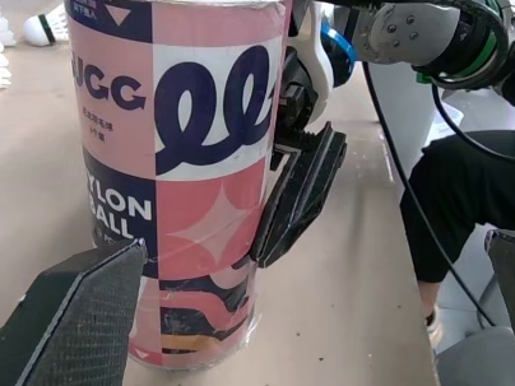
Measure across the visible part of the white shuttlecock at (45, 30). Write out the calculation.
Actual span ≈ 2.6 cm
Endpoints: (42, 15), (49, 44)
Span in the image = √((49 - 42)² + (44 - 15)²) = 30 px
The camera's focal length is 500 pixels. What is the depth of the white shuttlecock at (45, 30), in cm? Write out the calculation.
Distance from the camera = focal length × actual span / span in the image = 500 × 2.6 / 30 = 43.3 cm
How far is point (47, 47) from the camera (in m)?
0.447
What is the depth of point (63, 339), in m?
0.066
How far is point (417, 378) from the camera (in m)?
0.213
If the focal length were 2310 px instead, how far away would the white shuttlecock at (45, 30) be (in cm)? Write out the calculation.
Distance from the camera = focal length × actual span / span in the image = 2310 × 2.6 / 30 = 200.2 cm
